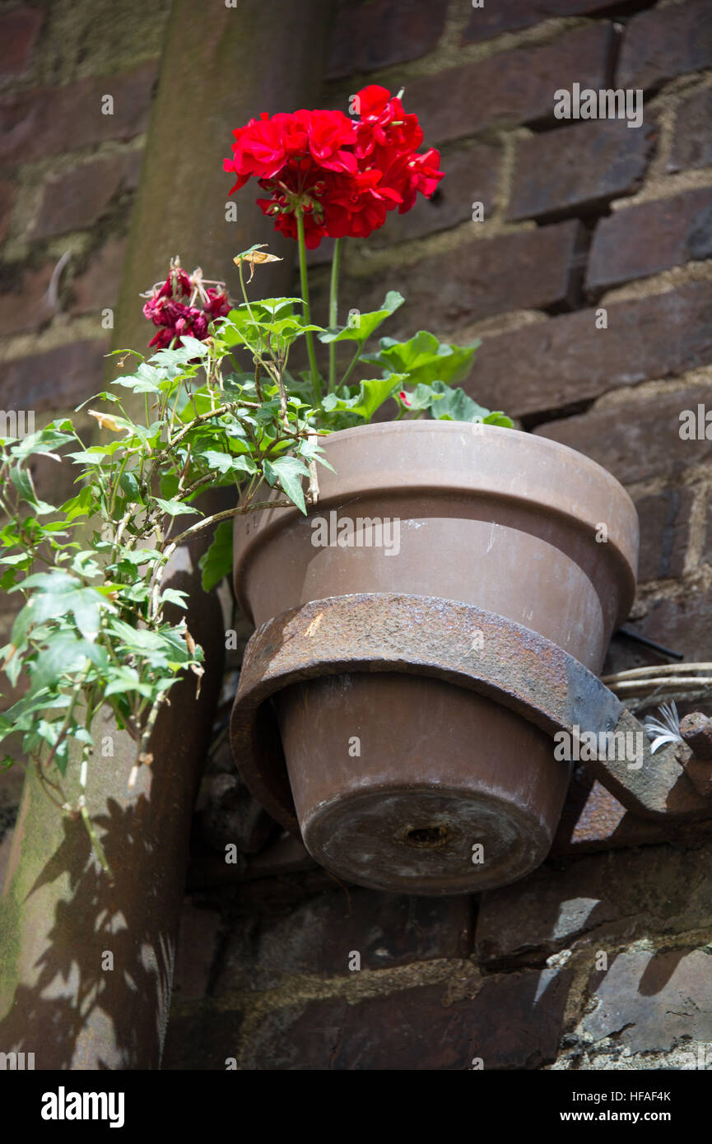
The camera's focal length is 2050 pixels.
the red brick at (418, 1029) distance from the pot rim at (488, 481): 29 centimeters
the plant stem at (306, 301) to the red geranium flower at (336, 166) dist: 7 centimeters
farther from lens, pixel (2, 606) or the terracotta flower pot at (427, 730): pixel (2, 606)
distance camera to the plant stem at (306, 301): 109 centimeters
the pot rim z-depth: 102 centimeters
closer to viewer pixel (214, 892) vs pixel (321, 711): pixel (321, 711)
